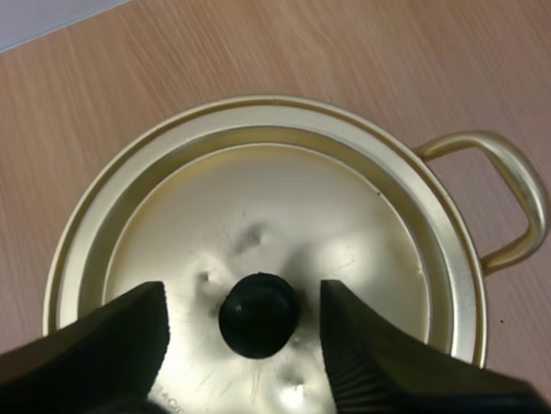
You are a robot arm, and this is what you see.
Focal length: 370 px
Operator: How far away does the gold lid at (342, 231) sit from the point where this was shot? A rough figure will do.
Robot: 148 mm.
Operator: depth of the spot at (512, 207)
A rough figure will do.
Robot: Looks like 206 mm.
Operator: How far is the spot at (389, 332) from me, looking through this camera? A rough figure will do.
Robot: I'd say 78 mm.
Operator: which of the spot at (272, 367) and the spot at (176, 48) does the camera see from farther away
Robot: I think the spot at (176, 48).
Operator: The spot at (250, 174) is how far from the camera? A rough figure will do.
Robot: It's roughly 153 mm from the lens.
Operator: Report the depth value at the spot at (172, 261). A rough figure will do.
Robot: 152 mm.
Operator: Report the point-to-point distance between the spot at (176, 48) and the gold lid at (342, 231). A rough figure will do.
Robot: Looks like 166 mm.
